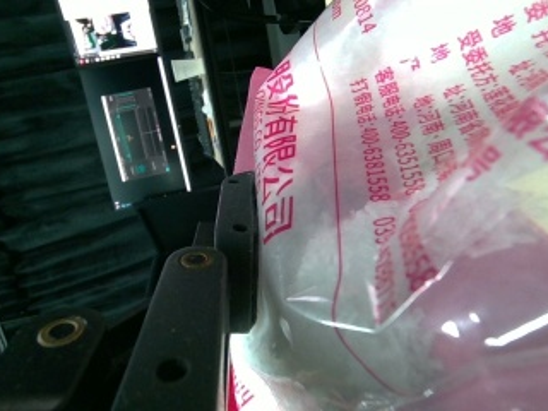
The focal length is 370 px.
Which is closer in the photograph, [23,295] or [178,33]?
[178,33]

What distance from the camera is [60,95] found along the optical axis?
1654mm

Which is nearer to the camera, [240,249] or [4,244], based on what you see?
[240,249]

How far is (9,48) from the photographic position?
158.1cm

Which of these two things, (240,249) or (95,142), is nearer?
(240,249)

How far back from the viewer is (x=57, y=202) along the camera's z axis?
5.747ft

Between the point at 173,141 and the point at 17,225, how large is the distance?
887 mm

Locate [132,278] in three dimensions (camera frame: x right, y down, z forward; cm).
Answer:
(-73.0, 37.6, 188.7)

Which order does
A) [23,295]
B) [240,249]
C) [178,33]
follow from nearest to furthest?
[240,249], [178,33], [23,295]

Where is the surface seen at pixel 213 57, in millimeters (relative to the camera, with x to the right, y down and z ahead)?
(-208, -504, 1256)

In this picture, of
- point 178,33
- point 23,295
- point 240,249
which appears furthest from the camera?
point 23,295

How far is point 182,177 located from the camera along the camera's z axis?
166.5cm

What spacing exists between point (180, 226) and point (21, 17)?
3.762 ft

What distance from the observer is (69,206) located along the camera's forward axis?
5.796 ft

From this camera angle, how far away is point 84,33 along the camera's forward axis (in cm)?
152.3

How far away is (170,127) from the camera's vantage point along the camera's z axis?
161.5 centimetres

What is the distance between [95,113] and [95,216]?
519 mm

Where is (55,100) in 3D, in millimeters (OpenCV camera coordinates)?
(-1001, -483, 1655)

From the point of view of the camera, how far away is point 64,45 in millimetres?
1618

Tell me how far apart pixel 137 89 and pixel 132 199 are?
0.479 metres

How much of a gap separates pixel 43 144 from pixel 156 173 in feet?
1.878

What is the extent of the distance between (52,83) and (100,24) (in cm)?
36.1

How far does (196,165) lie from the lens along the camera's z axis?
1.691 meters
